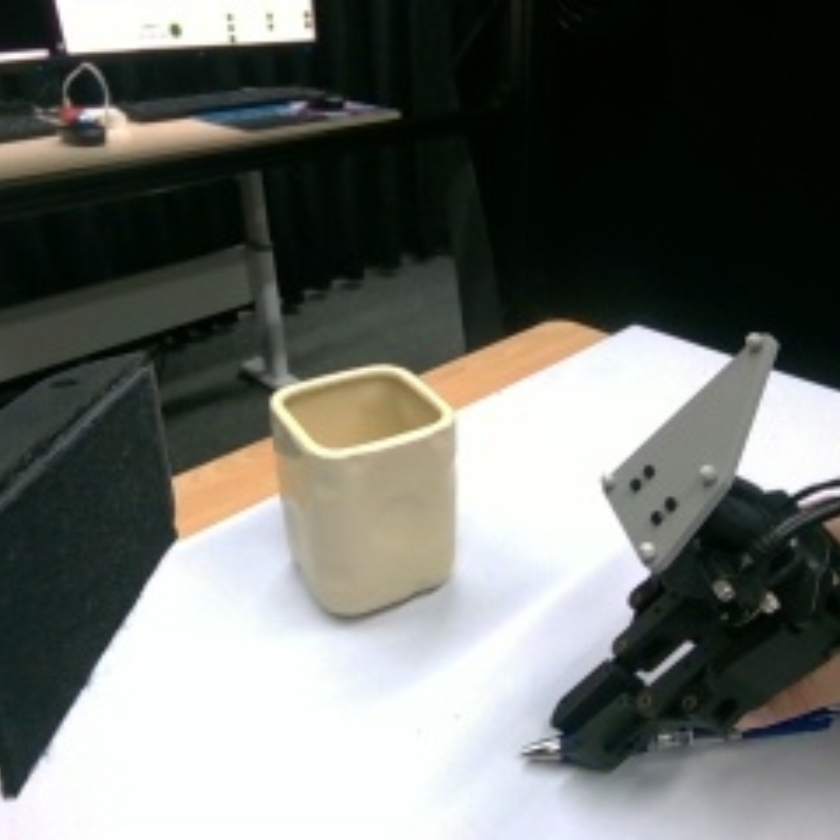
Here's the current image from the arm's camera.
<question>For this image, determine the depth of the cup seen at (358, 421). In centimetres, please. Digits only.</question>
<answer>43.7</answer>
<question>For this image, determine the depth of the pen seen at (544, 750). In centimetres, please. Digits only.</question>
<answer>33.2</answer>
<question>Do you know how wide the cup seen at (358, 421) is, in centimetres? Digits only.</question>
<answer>9.2</answer>
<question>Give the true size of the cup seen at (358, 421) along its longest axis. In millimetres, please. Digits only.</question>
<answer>130</answer>
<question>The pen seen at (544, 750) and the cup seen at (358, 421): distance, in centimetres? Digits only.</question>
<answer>20.2</answer>
